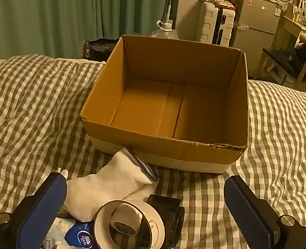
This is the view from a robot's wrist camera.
**Along the viewing direction, how far away is point <93, 10>? A rough figure will do.**
191 cm

**How far back from the lens is the box at pixel <169, 99>? A rough figure will do.**
40 cm

**Next, the distance between the tape roll at pixel <130, 230> and the box at pixel <169, 99>. A rough figure will do.**
25 cm

